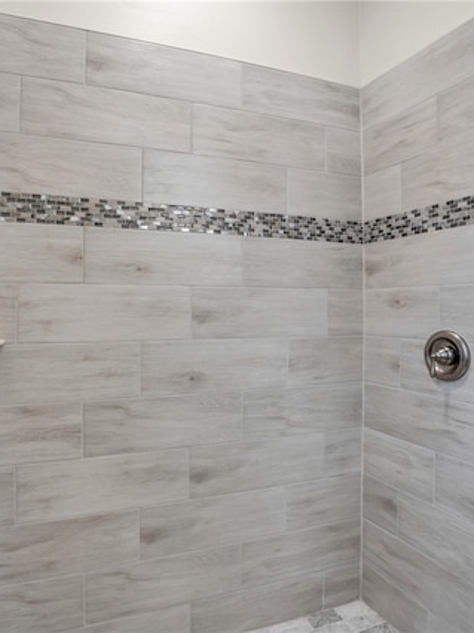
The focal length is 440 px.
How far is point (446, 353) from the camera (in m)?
1.383
